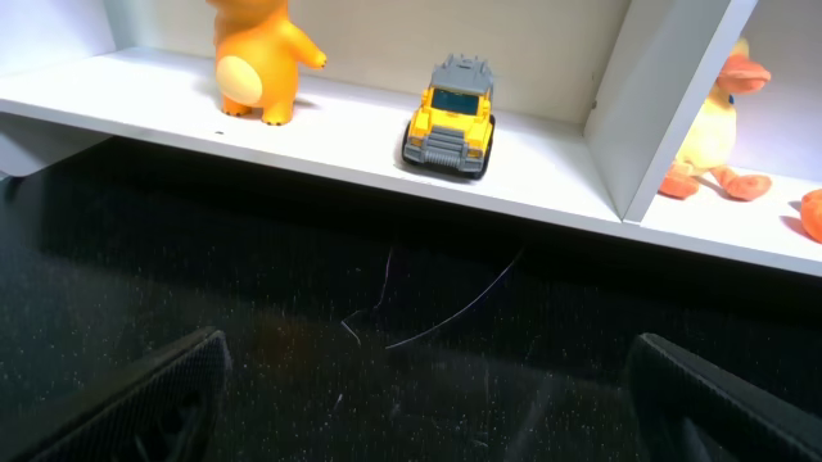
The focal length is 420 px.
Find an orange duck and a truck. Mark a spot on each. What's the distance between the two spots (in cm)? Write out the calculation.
Orange duck: pixel (258, 58), depth: about 30.8 cm
Truck: pixel (452, 116), depth: about 28.4 cm
Offset across the image: about 15.0 cm
Depth offset = 30.8 - 28.4 = 2.4 cm
Total distance = sqrt(offset across the image^2 + depth offset^2) = sqrt(15.0^2 + 2.4^2) = 15.2 cm
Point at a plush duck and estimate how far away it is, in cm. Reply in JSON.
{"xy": [719, 122], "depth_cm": 32.2}
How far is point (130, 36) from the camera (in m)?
0.481
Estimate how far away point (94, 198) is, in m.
0.398
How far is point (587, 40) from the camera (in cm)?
38.9
